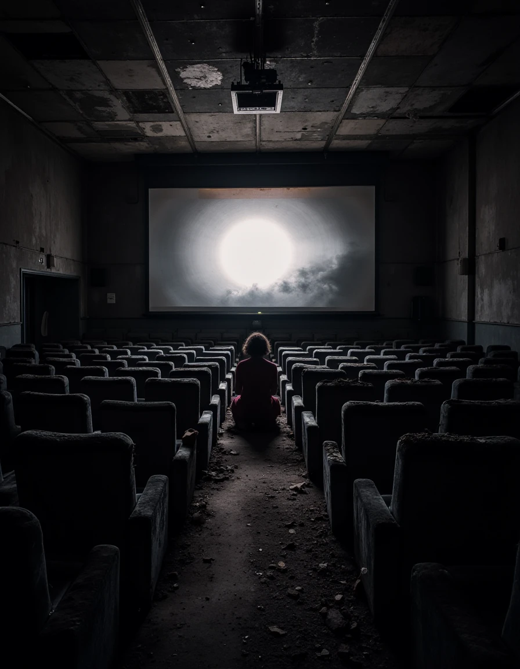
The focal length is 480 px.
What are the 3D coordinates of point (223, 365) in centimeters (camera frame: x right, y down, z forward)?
(-48, 41, 631)

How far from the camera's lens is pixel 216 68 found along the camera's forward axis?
7.84 meters

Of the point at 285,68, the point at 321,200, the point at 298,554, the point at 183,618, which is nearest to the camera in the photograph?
the point at 183,618

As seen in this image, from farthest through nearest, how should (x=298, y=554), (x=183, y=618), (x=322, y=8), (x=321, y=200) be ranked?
(x=321, y=200) > (x=322, y=8) > (x=298, y=554) > (x=183, y=618)

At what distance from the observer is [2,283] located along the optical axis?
8781 millimetres

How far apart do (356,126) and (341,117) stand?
68 centimetres

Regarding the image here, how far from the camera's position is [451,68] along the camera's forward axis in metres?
7.91

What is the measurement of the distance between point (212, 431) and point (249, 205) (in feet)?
31.4

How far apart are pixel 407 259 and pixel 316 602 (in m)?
11.9

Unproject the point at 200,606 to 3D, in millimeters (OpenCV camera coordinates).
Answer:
(-258, 1177, 2088)

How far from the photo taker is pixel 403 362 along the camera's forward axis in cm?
492

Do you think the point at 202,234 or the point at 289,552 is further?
the point at 202,234

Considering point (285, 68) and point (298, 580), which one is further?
point (285, 68)

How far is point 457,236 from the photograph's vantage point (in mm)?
11438

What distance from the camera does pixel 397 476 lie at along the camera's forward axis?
1845 mm

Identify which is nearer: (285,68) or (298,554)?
(298,554)

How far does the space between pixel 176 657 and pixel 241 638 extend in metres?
0.26

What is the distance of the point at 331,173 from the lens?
41.5ft

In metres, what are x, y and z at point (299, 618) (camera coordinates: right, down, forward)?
(0.16, 1.18, 2.02)

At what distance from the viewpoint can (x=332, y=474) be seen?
8.77ft

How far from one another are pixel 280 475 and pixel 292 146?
32.5 ft

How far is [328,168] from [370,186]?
1.22 metres

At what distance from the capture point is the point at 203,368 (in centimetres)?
463
